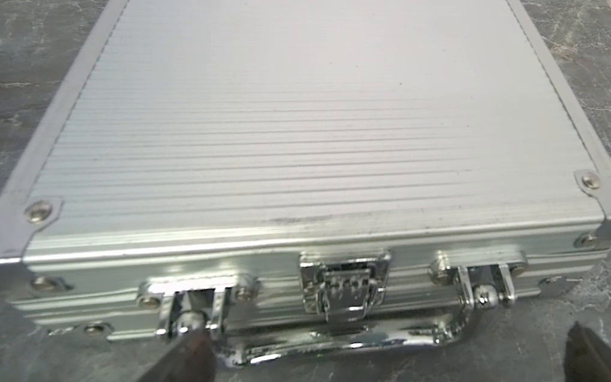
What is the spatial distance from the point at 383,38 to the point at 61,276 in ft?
0.470

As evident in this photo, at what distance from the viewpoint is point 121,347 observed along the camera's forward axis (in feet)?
0.602

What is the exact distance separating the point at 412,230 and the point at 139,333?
0.113 meters

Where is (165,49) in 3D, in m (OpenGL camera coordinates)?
(-0.057, 0.057, -0.179)

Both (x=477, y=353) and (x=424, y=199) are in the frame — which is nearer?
(x=424, y=199)

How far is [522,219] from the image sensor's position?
0.127 m

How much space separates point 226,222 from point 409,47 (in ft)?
0.356

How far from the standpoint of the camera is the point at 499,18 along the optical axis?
0.609ft

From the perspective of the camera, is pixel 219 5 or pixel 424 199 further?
pixel 219 5

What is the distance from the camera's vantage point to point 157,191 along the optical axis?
14.0 centimetres

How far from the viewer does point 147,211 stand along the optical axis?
0.449 feet

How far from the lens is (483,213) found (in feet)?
0.422

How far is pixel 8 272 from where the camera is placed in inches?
5.35

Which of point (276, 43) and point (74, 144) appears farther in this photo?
point (276, 43)

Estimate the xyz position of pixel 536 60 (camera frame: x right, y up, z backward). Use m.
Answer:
(0.108, 0.056, -0.167)

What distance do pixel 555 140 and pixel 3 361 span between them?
8.78 inches

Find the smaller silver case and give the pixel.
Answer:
(305, 98)

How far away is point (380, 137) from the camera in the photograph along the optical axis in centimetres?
14.8
